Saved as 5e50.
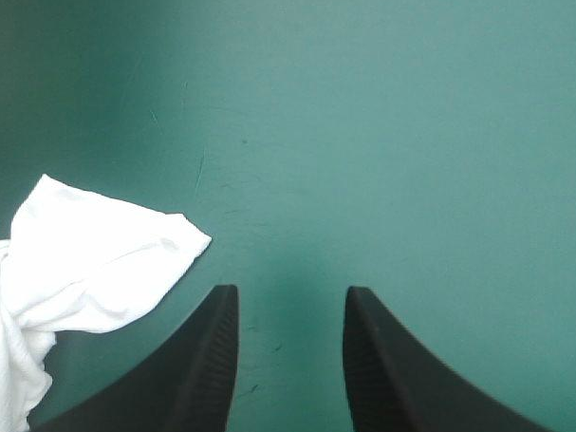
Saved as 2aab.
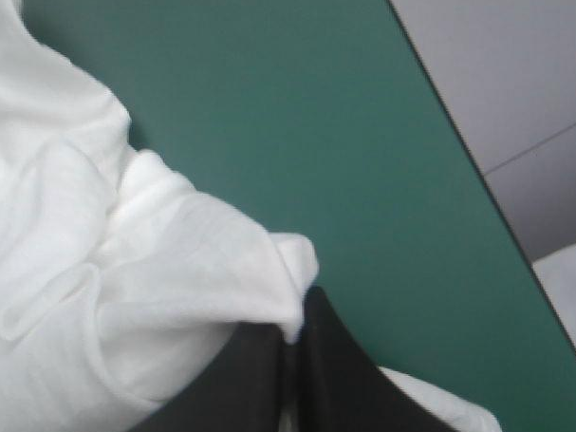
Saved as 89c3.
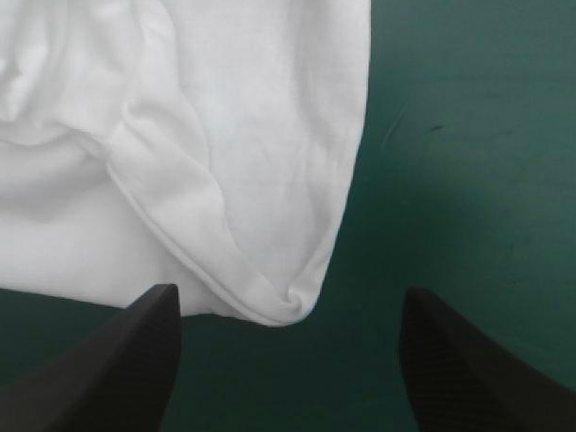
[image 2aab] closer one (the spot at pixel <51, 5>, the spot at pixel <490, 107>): the spot at pixel <51, 5>
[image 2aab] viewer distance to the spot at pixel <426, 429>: 0.064 m
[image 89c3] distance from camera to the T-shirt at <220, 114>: 0.148 m
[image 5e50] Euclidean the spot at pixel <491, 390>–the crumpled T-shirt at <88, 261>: 0.303 m
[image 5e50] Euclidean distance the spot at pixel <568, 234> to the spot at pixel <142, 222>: 0.316 m
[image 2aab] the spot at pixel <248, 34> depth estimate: 0.235 m
